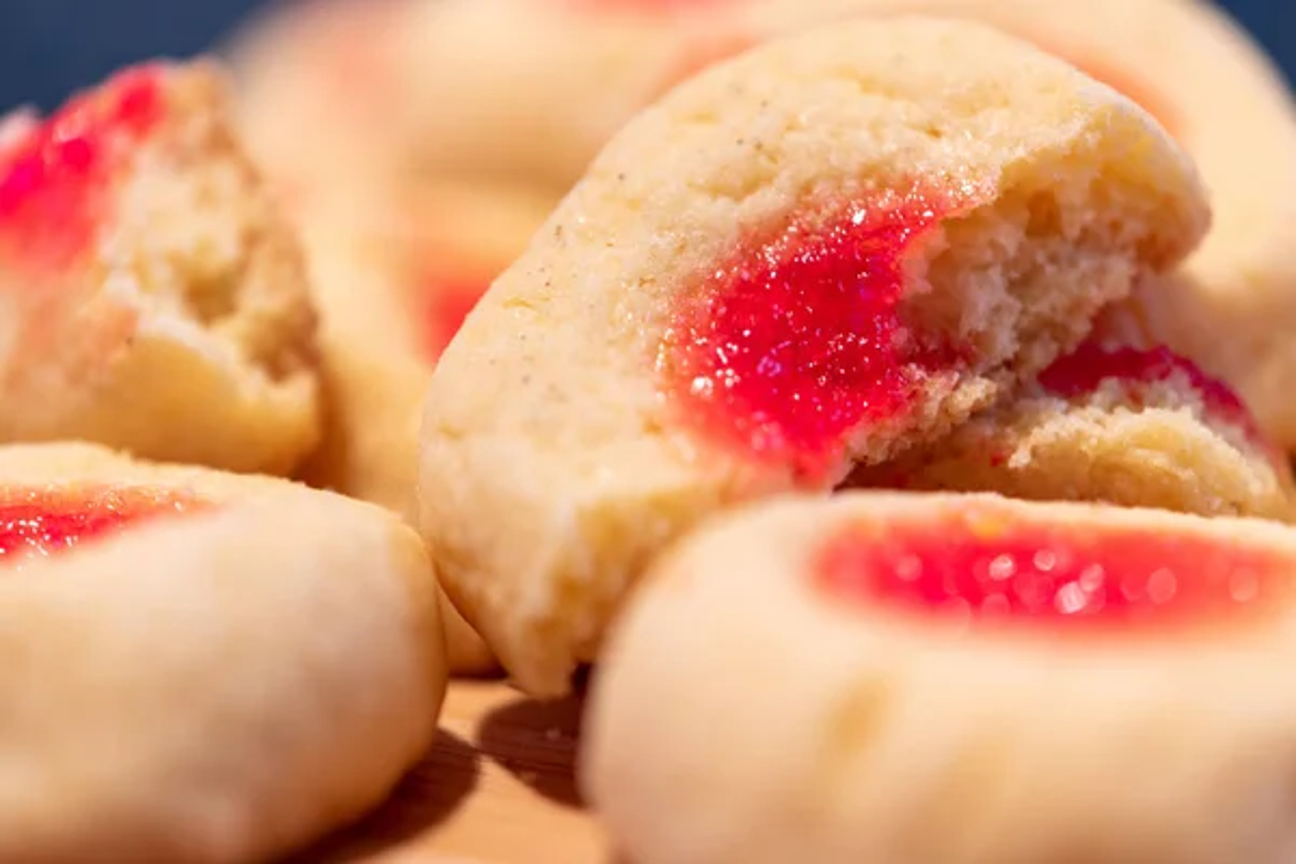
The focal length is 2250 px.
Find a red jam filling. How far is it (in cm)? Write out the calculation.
Location: (1050, 573)
Edges: (817, 564), (1284, 582)
Size in pixels = sqrt((1284 - 817)^2 + (582 - 564)^2) = 467 px
Actual size ≈ 2.2 cm
Depth = focal length * actual size / size in pixels = 2250 * 2.2 / 467 = 10.6 cm
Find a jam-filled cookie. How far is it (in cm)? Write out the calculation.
Location: (778, 305)
Edges: (428, 532), (1109, 91)
Size in pixels = sqrt((1109 - 428)^2 + (532 - 91)^2) = 811 px
Actual size ≈ 4.6 cm
Depth = focal length * actual size / size in pixels = 2250 * 4.6 / 811 = 12.8 cm
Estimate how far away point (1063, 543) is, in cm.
11.2
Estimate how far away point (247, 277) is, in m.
0.150
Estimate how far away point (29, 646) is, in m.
0.107
